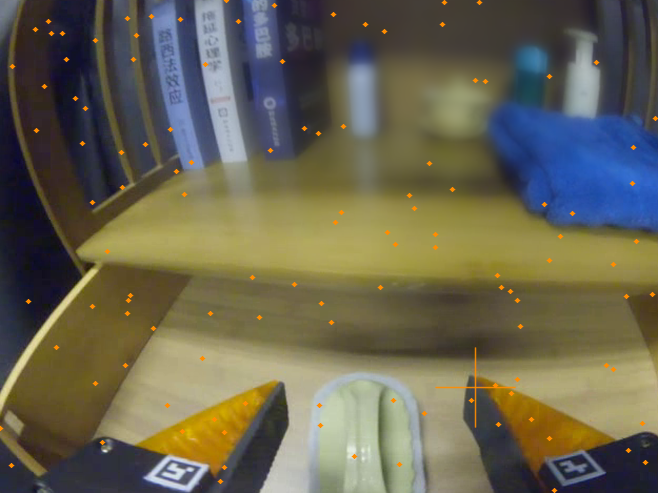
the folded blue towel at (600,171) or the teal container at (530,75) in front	folded blue towel
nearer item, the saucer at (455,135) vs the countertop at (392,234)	countertop
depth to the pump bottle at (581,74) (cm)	27.4
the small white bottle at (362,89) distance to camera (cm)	34.0
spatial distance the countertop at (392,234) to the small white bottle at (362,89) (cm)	22.8
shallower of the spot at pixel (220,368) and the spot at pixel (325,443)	spot at pixel (325,443)
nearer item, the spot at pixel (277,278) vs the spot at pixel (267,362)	spot at pixel (277,278)
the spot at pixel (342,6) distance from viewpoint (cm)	35.0
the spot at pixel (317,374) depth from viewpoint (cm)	26.3
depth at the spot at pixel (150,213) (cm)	28.5
